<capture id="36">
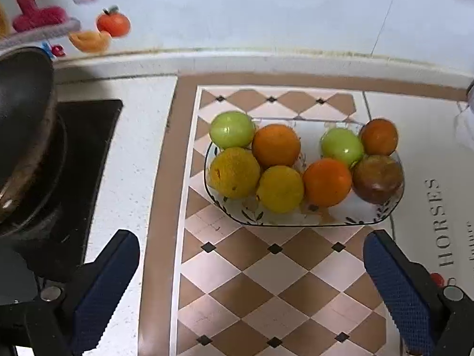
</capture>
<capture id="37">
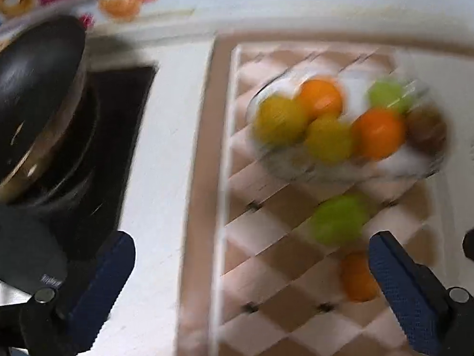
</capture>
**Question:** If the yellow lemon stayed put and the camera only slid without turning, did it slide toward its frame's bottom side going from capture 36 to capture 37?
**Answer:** yes

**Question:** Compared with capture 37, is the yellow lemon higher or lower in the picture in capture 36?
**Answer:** lower

